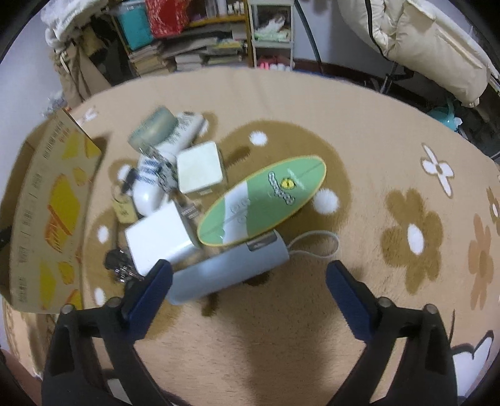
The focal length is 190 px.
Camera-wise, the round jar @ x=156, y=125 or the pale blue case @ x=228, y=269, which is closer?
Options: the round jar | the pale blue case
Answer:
the pale blue case
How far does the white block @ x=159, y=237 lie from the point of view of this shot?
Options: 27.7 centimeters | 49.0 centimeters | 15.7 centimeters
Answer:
15.7 centimeters
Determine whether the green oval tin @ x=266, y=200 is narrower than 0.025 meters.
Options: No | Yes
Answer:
No
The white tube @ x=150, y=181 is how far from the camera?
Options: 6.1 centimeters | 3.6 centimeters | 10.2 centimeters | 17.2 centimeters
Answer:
17.2 centimeters
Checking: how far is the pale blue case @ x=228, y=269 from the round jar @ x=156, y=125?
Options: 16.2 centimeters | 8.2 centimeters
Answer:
16.2 centimeters
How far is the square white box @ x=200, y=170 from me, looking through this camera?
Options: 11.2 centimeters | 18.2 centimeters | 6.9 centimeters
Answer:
18.2 centimeters
